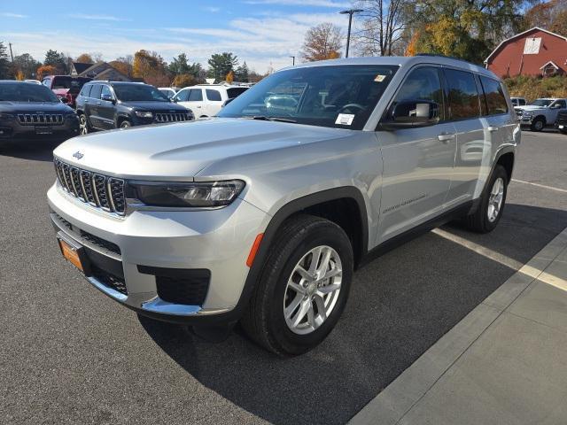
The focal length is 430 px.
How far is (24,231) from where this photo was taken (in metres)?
4.66

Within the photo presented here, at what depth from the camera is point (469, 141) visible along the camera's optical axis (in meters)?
4.07

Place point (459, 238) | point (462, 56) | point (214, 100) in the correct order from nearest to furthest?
point (459, 238) → point (214, 100) → point (462, 56)

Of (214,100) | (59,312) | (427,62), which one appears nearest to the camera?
(59,312)

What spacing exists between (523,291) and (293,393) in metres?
2.33

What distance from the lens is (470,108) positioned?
4297mm

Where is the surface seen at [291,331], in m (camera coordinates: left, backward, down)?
(-0.05, -2.50, 0.70)

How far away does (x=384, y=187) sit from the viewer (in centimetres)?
297

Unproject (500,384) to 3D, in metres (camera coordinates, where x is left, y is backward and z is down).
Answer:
(-1.21, -2.40, 0.96)

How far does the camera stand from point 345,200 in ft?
9.06

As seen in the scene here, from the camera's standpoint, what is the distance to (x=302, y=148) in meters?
2.48

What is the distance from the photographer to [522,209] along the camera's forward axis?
249 inches

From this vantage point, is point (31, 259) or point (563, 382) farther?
point (31, 259)

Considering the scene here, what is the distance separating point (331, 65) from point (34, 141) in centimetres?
850

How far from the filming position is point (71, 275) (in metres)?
3.62

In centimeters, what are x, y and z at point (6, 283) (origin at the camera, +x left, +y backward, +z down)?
(223, -346, 58)

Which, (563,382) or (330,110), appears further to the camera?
(330,110)

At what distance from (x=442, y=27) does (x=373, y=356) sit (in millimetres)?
42669

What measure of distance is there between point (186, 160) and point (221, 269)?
22.4 inches

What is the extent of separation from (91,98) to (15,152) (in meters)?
2.91

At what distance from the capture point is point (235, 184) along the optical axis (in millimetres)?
2105

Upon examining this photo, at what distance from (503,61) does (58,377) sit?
5432 cm

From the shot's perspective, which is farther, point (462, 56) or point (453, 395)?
point (462, 56)
